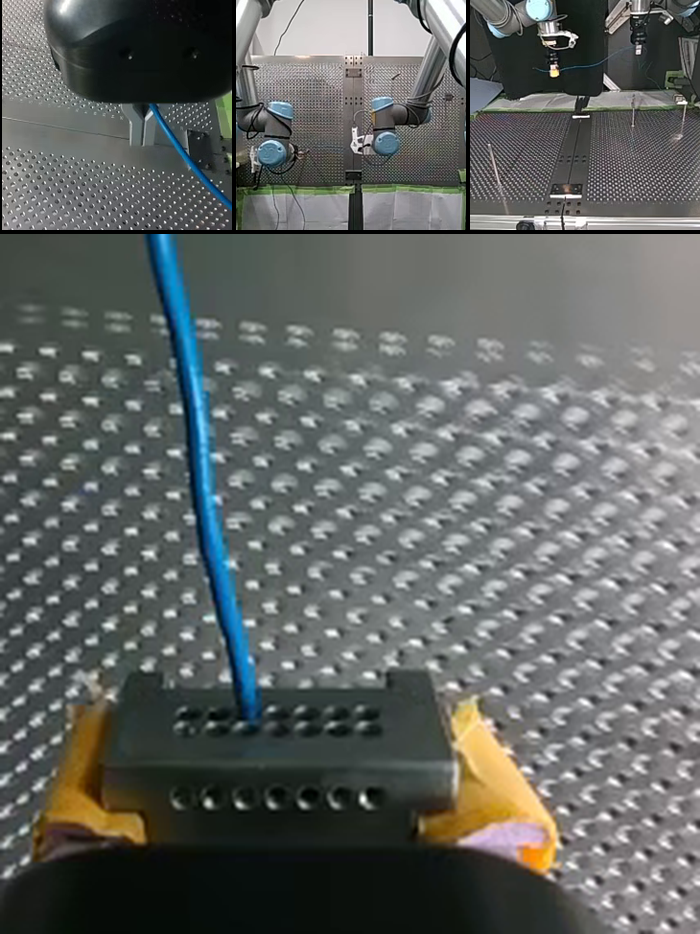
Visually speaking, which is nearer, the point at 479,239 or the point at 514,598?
the point at 479,239

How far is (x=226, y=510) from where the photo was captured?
453mm

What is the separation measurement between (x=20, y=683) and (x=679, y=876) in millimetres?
343

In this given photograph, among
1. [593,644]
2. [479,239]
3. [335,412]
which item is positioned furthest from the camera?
[593,644]

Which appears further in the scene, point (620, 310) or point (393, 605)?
point (393, 605)

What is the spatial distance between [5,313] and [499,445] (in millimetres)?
225

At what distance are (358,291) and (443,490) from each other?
0.09 meters

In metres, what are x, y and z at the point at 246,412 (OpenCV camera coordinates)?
(-0.046, -0.076, 0.435)

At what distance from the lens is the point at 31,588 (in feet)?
1.56

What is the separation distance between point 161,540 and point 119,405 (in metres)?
0.07

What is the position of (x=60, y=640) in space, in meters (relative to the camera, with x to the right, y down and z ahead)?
(-0.146, 0.029, 0.486)

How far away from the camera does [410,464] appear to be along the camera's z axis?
0.44 metres

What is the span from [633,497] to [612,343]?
0.07 meters

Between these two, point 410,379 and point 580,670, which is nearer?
point 410,379

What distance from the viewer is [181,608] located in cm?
47.2

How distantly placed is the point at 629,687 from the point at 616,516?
0.08 meters

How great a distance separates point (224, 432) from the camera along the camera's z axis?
43.9 cm

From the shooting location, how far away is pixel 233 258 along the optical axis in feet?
1.35

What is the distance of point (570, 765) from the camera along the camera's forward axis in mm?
483

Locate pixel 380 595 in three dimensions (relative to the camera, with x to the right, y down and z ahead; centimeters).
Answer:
(1.4, 0.5, 46.2)

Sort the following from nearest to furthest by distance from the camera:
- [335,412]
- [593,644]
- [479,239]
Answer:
[479,239], [335,412], [593,644]

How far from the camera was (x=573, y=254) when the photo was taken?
40.1cm

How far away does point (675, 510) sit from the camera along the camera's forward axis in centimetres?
43.4
